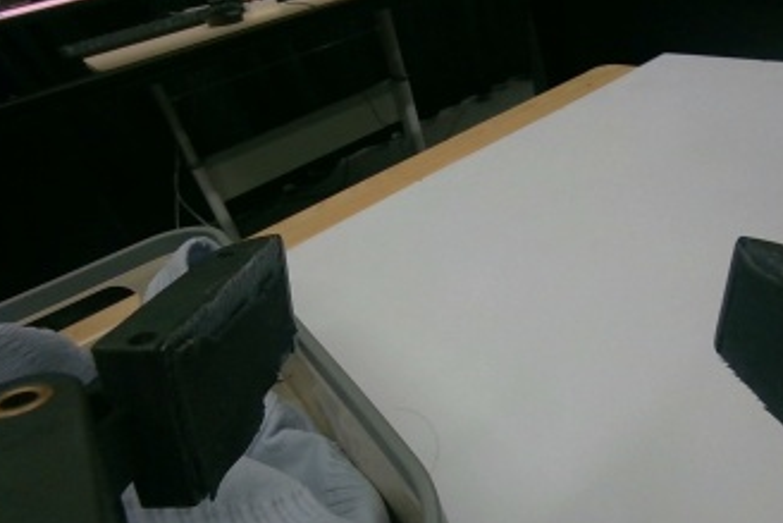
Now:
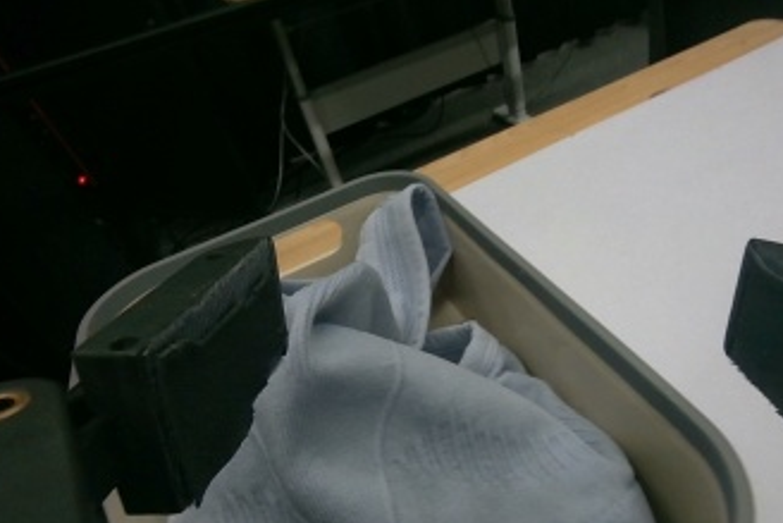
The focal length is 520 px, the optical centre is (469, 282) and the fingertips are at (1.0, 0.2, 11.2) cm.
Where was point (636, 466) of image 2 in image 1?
[394, 517]
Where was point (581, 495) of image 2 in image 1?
out of view
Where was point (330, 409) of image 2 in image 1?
out of view
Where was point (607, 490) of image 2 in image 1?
out of view
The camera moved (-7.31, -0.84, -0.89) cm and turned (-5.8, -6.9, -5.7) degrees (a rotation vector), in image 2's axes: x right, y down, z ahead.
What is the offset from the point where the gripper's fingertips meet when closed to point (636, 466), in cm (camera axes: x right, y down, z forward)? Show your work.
Same point in image 1: (394, 517)
Lens distortion: small
With the camera's turn undone = (394, 517) rotated by (5.8, 6.9, 5.7) degrees = (440, 449)
Parallax in x = 440 - 636 = -196 px
Pixels from centre = 440 - 469 = -29 px
Depth = (focal length · move right - pixels from centre · move ahead) / parallax = (520 · (-7.31) - (-29) · (-0.89)) / (-196) = (-3801.2 - 25.81) / (-196) = -3827.01 / (-196) = 19.5 cm
Right of the camera = (x - centre x) · depth / focal length = (636 - 469) · 19.5 / 520 = 6.3 cm
Down from the camera = (y - centre y) · depth / focal length = (466 - 282) · 19.5 / 520 = 6.9 cm
Offset = (right, down, depth) - fingertips = (6.3, 6.9, 19.5) - (1.0, 0.2, 11.2) = (5.3, 6.7, 8.3) cm
If I closed now, would that point be between the fingertips? no
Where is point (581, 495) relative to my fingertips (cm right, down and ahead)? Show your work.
Same point in image 1: out of view, so can't triangulate
Depth ≈ 16.5 cm
Right of the camera = (x - centre x) · depth / focal length = (581 - 469) · 16.5 / 520 = 3.6 cm
Down from the camera = (y - centre y) · depth / focal length = (495 - 282) · 16.5 / 520 = 6.8 cm
Offset = (right, down, depth) - fingertips = (3.6, 6.8, 16.5) - (1.0, 0.2, 11.2) = (2.6, 6.6, 5.3) cm
If I closed now, would that point be between the fingertips? no
